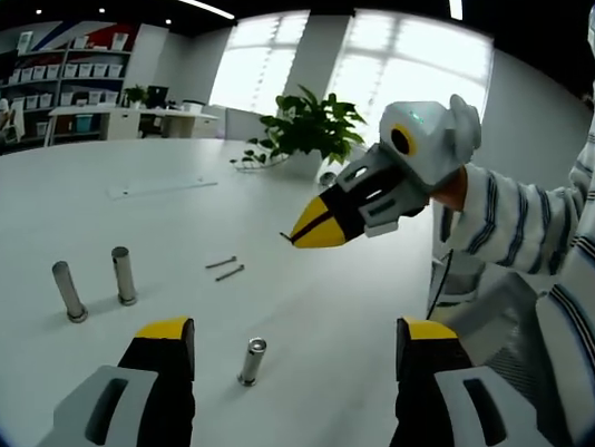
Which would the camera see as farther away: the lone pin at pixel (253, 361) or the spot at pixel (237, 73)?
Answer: the spot at pixel (237, 73)
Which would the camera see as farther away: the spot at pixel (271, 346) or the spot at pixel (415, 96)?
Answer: the spot at pixel (415, 96)
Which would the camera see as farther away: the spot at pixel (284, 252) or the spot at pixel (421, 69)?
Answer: the spot at pixel (421, 69)
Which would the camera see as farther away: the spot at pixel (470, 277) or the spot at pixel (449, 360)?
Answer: the spot at pixel (470, 277)
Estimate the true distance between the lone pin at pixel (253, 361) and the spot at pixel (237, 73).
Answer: 420.0 cm
